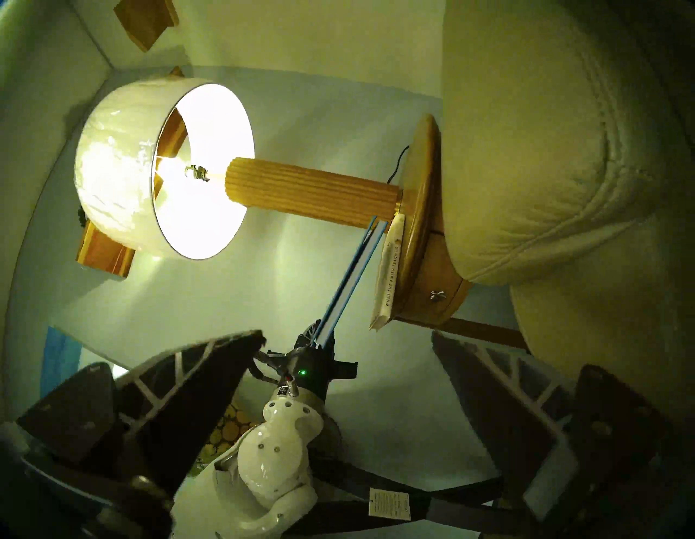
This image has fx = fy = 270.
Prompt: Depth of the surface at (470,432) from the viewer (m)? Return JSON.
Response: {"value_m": 0.85}

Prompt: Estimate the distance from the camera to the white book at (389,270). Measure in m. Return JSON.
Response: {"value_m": 0.43}

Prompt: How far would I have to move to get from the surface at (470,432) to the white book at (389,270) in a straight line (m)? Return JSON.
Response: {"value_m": 0.81}

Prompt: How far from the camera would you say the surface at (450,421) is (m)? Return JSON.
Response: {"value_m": 0.86}

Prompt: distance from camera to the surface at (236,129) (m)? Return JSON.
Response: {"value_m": 0.77}

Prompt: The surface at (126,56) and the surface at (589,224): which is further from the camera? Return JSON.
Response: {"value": "surface at (126,56)"}

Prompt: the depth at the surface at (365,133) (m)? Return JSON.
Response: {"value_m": 1.12}

